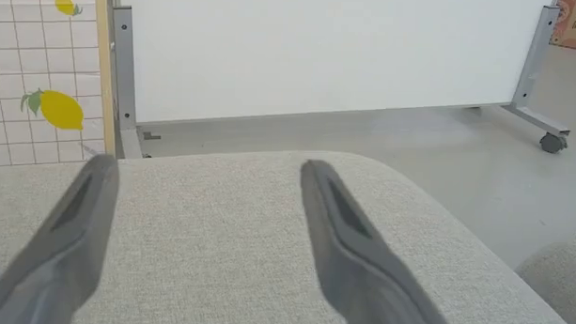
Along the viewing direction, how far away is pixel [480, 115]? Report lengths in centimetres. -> 162.0cm.
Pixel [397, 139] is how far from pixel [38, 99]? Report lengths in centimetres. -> 98.3cm.
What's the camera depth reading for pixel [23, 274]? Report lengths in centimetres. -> 6.8cm.
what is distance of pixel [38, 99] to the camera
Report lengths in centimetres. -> 83.0cm.
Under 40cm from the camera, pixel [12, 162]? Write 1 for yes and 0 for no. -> 0
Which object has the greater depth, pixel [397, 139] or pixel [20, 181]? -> Pixel [397, 139].
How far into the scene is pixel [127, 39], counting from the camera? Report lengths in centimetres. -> 99.4cm.
